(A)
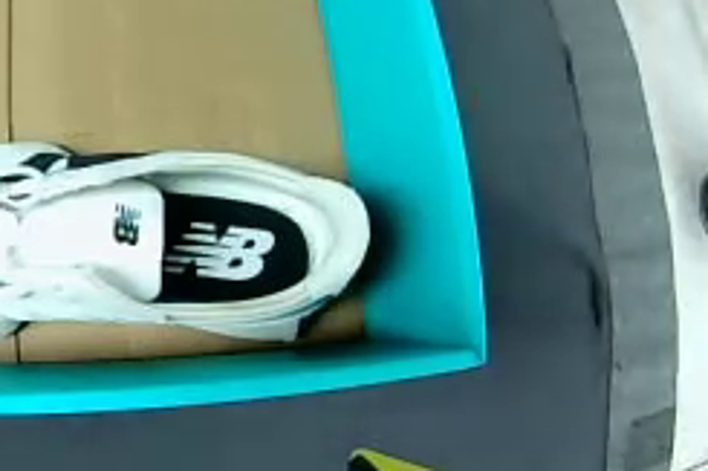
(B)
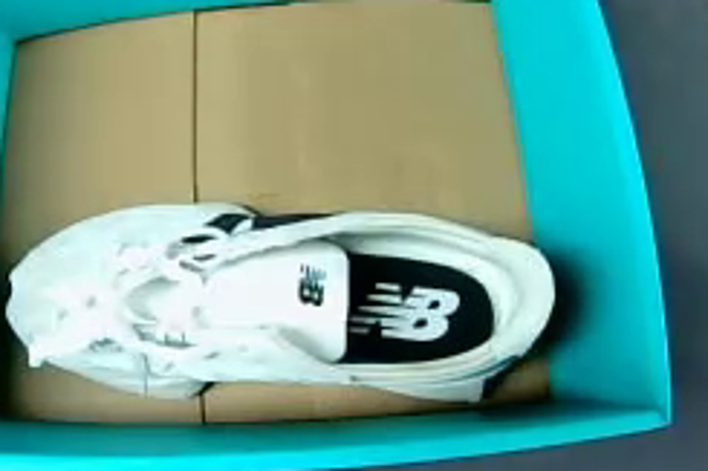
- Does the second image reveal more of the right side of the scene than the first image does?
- no
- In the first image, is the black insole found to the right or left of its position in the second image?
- left
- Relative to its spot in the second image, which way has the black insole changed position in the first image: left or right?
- left
